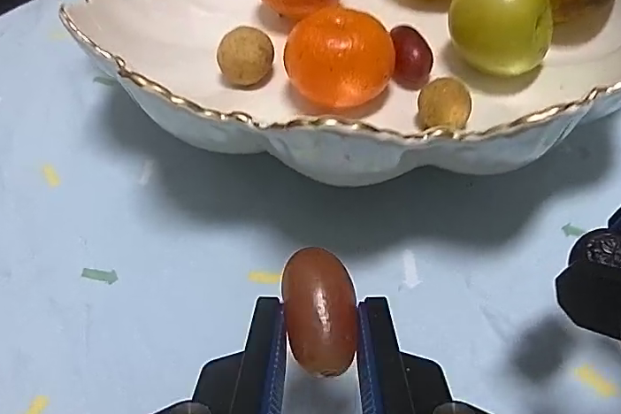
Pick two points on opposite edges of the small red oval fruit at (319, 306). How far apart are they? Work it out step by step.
Real span ~ 3.1 cm
Opposite edges: (311, 248), (330, 377)
Span in pixels = sqrt((330 - 311)**2 + (377 - 248)**2) = 130 px
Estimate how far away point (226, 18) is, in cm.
28.6
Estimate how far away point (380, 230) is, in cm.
20.3
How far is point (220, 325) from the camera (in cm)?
18.2
